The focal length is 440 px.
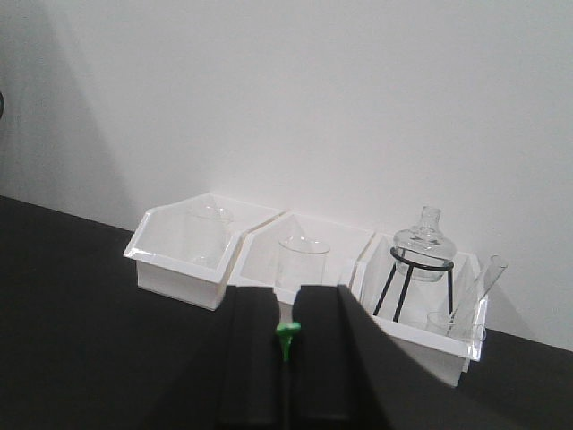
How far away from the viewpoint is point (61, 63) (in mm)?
888

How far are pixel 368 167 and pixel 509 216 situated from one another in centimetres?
22.4

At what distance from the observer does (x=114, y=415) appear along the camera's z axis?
0.399 m

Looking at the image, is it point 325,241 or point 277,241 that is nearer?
point 277,241

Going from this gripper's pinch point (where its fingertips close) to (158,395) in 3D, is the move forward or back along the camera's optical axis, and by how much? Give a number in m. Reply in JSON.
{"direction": "forward", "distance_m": 0.315}

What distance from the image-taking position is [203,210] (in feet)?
2.514

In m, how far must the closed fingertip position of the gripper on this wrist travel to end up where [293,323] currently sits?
0.016

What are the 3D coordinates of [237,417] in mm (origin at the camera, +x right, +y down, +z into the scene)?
(-8, 35, 72)

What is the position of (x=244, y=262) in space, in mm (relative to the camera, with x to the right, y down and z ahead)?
(-54, 82, 591)

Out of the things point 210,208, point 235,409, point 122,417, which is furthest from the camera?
point 210,208

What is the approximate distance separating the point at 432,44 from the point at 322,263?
0.370 m

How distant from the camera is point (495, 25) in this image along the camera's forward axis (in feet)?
2.108

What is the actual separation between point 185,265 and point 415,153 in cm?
39.1

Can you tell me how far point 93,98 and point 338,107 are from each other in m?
0.490

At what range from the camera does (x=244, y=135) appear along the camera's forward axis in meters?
0.788

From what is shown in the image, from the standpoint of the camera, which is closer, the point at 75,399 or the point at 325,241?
the point at 75,399

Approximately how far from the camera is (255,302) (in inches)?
4.43

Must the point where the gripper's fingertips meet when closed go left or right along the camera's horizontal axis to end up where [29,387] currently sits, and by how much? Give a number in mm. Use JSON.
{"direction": "left", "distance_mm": 239}

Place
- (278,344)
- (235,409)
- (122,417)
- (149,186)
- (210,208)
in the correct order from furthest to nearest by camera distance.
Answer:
(149,186)
(210,208)
(122,417)
(278,344)
(235,409)

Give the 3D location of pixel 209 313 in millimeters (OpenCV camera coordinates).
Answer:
(-105, 155, 611)

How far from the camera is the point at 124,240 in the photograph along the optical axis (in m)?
0.832

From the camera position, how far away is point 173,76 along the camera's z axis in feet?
2.676

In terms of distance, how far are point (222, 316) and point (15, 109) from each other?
1.023 meters

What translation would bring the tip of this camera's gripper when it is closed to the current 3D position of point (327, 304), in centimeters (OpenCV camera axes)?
(1.0, -0.6, -1.7)

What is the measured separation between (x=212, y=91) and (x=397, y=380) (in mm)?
767

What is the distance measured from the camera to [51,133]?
3.014 ft

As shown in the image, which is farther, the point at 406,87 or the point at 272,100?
the point at 272,100
